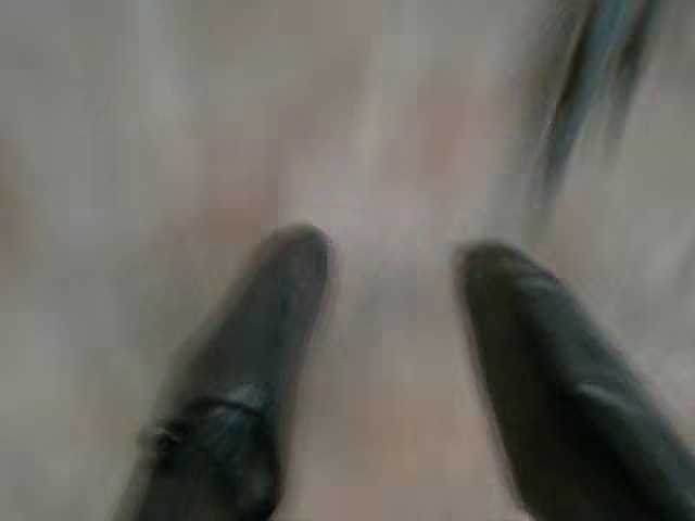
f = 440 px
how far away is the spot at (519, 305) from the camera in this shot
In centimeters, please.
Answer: 6.8cm or so.
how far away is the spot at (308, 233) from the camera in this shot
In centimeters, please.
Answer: 12.2cm or so.
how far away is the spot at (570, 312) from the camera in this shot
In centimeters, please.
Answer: 6.6cm or so.
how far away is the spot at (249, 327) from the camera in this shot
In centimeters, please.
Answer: 6.3cm or so.
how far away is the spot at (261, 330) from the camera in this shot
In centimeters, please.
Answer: 6.3cm or so.
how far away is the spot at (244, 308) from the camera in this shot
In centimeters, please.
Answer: 6.6cm or so.
